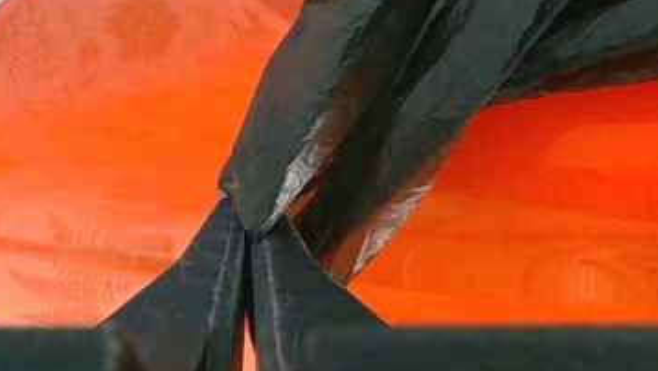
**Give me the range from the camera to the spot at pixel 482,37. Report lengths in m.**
roughly 0.122 meters

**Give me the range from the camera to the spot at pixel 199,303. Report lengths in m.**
roughly 0.092 meters

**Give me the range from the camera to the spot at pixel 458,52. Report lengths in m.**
roughly 0.124 meters

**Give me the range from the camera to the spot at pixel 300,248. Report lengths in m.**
roughly 0.116 meters

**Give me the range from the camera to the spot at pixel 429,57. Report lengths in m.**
roughly 0.126 meters

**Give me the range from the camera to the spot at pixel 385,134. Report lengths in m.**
roughly 0.129 meters

